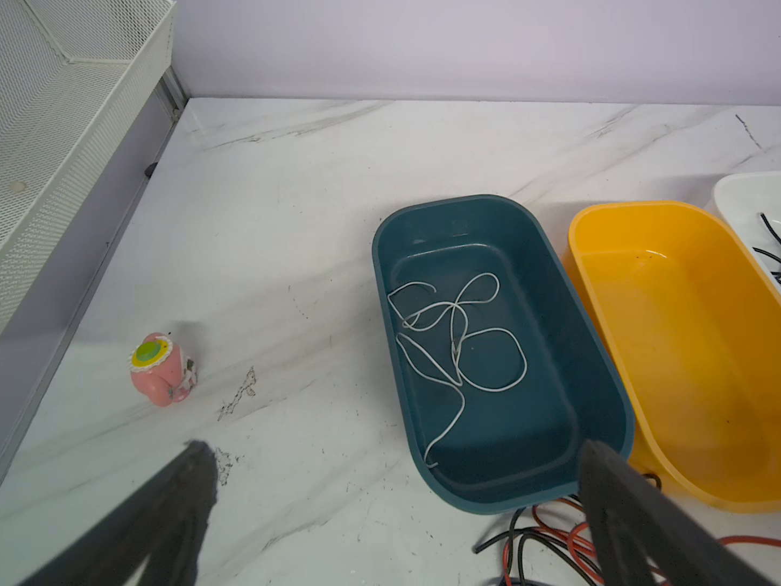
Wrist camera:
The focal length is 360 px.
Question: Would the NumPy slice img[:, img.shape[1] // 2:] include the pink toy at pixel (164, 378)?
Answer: no

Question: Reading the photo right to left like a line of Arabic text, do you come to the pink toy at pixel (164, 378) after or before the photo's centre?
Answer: after

